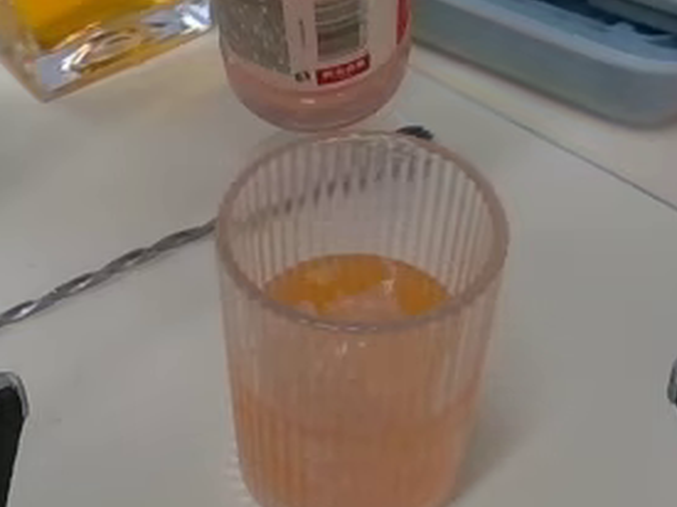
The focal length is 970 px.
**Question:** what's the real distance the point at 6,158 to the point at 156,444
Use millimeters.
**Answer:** around 154mm

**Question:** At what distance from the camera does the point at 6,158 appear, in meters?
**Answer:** around 0.379m

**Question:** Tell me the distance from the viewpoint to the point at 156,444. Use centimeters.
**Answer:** around 28.6cm

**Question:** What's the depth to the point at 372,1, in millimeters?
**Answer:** around 312mm

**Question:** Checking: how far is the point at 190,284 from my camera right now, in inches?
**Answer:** around 13.1in

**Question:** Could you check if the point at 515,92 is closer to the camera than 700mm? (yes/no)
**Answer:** yes

